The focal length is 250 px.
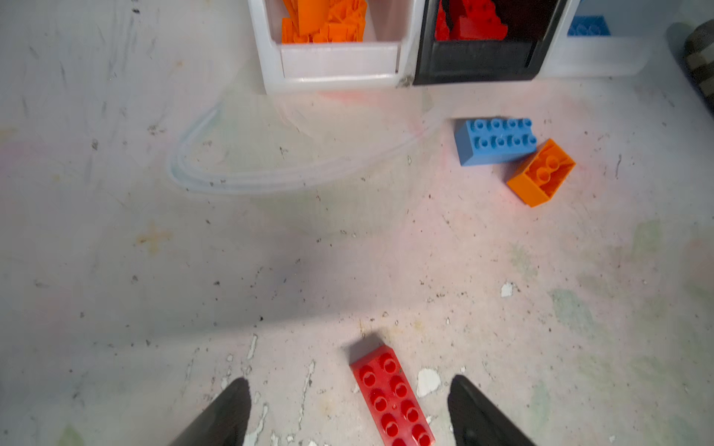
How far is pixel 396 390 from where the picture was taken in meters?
0.166

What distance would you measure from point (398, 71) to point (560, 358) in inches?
10.24

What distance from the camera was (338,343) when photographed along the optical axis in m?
0.187

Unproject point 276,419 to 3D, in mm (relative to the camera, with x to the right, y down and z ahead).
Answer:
(-50, 116, 172)

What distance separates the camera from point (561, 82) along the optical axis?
27.1 cm

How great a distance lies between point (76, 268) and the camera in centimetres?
17.2

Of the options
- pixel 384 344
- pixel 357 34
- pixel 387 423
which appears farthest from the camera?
pixel 357 34

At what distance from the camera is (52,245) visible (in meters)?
0.173

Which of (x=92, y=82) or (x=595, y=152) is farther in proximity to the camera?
(x=595, y=152)

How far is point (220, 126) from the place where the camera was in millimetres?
207

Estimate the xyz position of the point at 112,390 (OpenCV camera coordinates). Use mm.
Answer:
(-154, 92, 162)

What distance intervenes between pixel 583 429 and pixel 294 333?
0.245 meters

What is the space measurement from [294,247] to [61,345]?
0.160 m

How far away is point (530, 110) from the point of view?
257mm

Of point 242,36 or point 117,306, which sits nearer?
point 117,306

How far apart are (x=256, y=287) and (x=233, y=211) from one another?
0.058m

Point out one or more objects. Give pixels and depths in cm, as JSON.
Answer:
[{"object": "loose light-blue studded brick", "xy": [495, 141], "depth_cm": 21.6}, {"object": "long red studded plastic brick", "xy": [390, 397], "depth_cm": 16.8}, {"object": "black plastic bin", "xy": [475, 62], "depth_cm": 21.2}, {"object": "white plastic bin", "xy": [340, 62], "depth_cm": 19.0}, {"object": "orange plastic brick", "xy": [541, 173], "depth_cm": 22.3}]

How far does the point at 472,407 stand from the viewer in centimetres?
7.5
